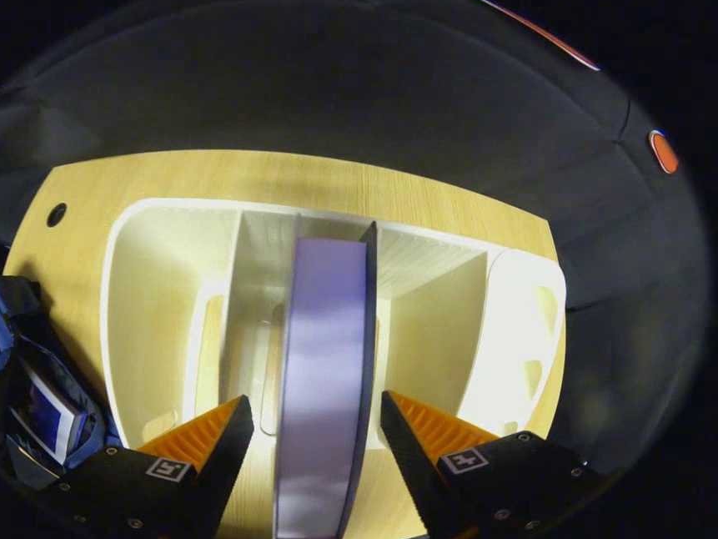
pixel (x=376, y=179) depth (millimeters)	384
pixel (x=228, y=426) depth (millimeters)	92
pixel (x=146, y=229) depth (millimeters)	137
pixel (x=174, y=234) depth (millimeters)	155
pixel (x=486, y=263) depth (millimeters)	172
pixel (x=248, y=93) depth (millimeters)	203
